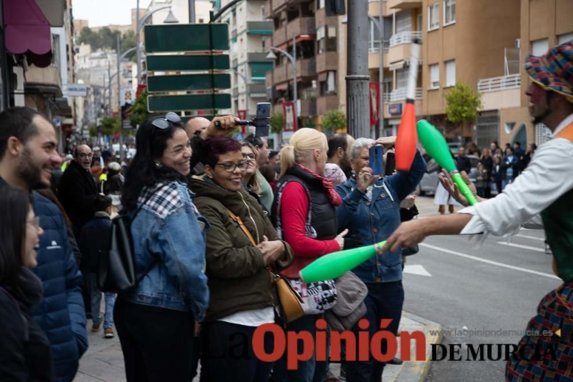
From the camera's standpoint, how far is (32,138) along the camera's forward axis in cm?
339

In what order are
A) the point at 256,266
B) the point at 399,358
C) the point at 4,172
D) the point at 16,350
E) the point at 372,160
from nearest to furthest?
1. the point at 16,350
2. the point at 4,172
3. the point at 256,266
4. the point at 372,160
5. the point at 399,358

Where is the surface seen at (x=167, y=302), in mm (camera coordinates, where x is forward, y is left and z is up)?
(4105, 616, -573)

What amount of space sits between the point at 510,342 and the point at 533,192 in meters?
5.01

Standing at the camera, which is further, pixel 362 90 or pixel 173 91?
pixel 173 91

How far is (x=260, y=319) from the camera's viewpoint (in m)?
4.51

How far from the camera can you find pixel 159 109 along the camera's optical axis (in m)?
10.3

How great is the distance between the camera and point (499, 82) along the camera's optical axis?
124ft

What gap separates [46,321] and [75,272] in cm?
34

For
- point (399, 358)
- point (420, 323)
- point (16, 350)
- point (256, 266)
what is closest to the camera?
point (16, 350)

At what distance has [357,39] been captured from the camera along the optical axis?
293 inches

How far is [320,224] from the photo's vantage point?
543 centimetres

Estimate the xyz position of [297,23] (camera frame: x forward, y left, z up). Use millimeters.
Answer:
(58719, -824, 12384)

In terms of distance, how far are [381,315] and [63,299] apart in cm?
289

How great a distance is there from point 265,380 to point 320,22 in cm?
5303

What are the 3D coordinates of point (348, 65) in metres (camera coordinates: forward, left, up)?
(7.59, -0.59, 1.20)

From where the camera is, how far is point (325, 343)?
5.46m

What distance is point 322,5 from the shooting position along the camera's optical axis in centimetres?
5625

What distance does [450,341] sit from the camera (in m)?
8.24

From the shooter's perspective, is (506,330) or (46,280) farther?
(506,330)

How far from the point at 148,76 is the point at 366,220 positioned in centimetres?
565

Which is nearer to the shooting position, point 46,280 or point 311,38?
point 46,280

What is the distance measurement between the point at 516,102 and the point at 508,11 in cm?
762
